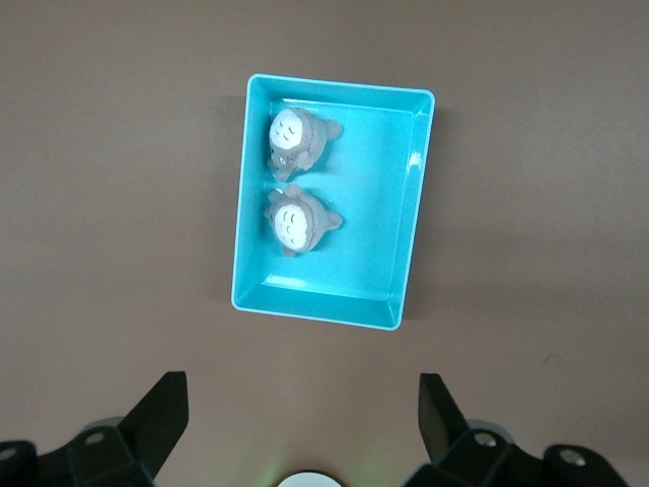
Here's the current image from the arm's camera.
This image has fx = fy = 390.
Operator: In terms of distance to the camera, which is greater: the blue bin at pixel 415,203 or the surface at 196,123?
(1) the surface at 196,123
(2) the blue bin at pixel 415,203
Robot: (1)
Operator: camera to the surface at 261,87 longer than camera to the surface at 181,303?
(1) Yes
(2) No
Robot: (2)
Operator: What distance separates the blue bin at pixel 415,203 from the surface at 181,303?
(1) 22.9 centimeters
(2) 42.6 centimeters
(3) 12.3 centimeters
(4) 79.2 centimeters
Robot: (2)
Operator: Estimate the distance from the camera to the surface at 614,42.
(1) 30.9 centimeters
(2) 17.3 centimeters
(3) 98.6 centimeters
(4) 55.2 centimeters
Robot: (4)
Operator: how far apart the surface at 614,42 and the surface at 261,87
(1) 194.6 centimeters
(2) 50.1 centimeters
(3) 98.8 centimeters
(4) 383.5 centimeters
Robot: (2)
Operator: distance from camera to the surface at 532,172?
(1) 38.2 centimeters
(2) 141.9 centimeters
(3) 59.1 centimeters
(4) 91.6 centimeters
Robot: (3)
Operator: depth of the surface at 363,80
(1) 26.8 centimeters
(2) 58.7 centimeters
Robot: (2)
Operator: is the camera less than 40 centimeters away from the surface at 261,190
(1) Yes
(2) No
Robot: (2)
